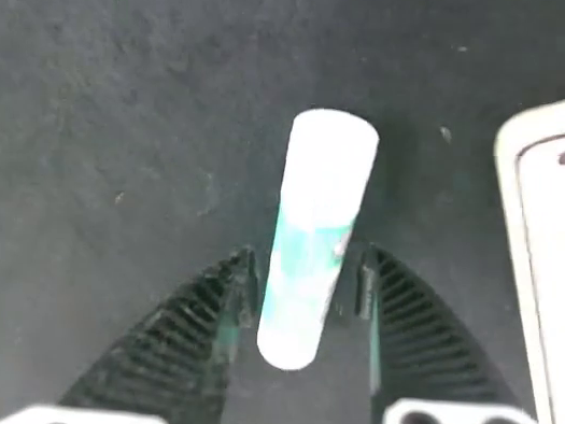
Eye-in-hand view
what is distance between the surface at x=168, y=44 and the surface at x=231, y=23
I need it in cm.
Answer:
1.7 cm.
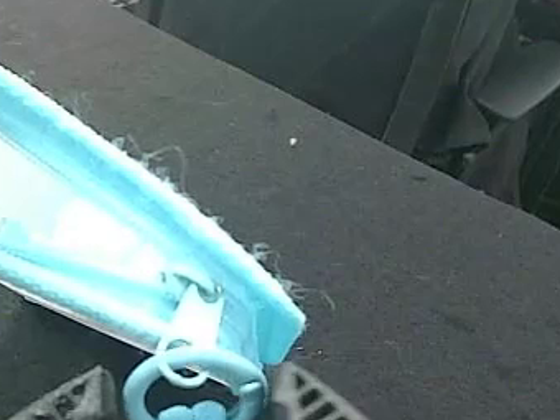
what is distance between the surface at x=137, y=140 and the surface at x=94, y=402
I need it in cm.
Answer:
32.4 cm.
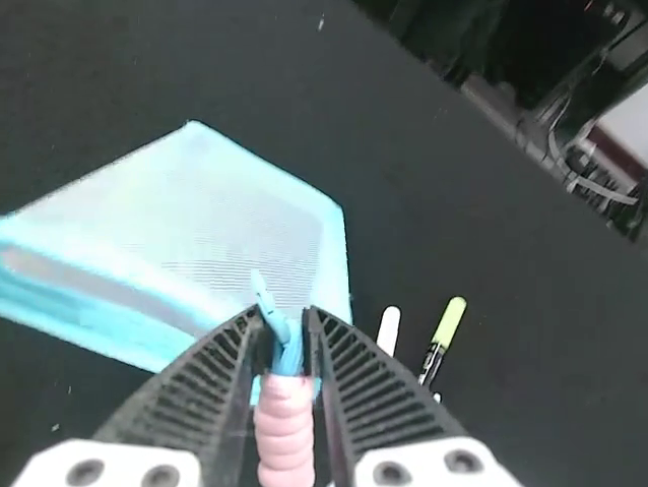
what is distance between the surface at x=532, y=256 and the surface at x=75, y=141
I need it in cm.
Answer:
35.7 cm.
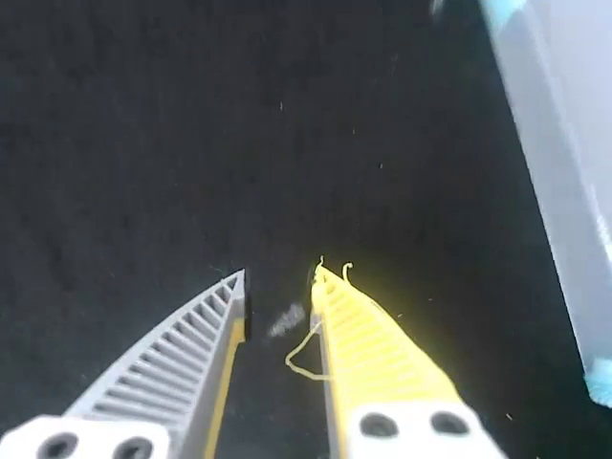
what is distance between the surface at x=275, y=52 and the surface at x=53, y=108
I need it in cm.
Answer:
9.6 cm.
